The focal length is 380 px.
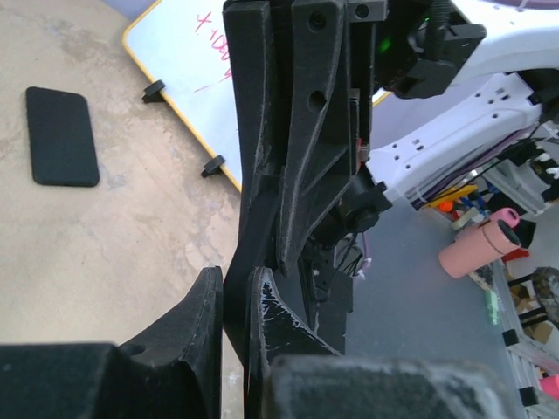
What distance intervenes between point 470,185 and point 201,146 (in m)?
0.688

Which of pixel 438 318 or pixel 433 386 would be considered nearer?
pixel 433 386

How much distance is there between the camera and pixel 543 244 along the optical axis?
2518 mm

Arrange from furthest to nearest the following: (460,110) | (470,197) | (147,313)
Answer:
(470,197)
(460,110)
(147,313)

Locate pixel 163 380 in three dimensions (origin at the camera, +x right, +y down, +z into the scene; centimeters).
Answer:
(-1.6, 2.3, 5.0)

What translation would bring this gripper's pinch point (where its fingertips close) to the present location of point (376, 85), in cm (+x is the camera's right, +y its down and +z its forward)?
(8.7, -11.8, 13.7)

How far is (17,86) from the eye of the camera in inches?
17.69

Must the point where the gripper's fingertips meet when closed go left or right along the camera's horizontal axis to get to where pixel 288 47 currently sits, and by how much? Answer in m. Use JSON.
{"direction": "right", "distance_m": 0.020}

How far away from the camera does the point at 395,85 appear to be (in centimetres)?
28.0

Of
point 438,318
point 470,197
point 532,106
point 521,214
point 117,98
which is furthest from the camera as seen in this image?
point 521,214

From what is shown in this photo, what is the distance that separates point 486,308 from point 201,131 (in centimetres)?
67.8

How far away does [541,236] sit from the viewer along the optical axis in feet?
8.378

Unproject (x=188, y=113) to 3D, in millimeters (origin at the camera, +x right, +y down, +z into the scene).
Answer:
(-138, -145, 559)

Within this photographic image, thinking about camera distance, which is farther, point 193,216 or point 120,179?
point 193,216

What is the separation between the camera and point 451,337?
667 mm

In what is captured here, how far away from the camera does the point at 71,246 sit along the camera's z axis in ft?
1.241

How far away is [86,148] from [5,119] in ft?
0.303

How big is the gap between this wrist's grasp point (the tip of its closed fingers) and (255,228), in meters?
0.028

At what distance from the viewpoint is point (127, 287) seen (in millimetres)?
389

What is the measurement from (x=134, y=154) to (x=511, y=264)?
8.882 feet

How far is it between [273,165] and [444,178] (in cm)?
67.2

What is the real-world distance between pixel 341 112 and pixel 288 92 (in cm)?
3.0

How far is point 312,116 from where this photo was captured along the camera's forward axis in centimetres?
17.2

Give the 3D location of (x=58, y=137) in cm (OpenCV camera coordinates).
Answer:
(-26.5, -8.6, 43.3)

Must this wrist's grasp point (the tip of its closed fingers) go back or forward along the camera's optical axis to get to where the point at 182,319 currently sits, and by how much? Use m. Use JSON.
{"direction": "back", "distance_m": 0.057}

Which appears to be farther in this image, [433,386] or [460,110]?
[460,110]

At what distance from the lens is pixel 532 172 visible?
1.315 m
